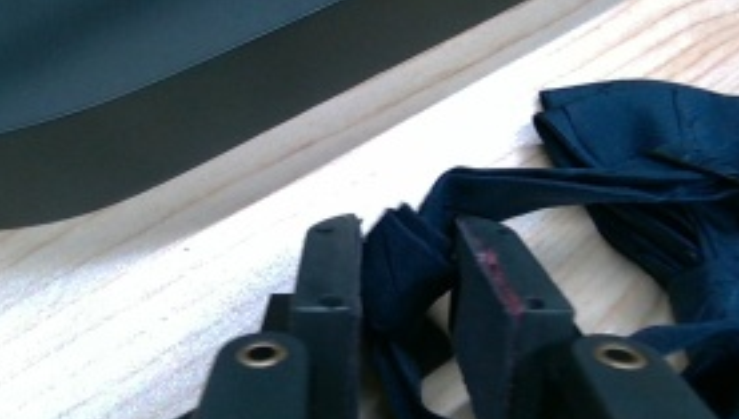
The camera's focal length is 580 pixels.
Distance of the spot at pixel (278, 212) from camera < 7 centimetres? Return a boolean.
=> False
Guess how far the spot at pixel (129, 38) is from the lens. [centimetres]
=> 13.9 centimetres.
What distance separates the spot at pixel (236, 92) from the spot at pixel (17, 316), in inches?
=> 2.4 inches.
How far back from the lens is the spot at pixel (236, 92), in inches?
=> 4.4 inches.
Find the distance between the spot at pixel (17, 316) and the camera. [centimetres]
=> 10.6 centimetres.
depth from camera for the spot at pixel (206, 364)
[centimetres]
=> 10.5 centimetres.
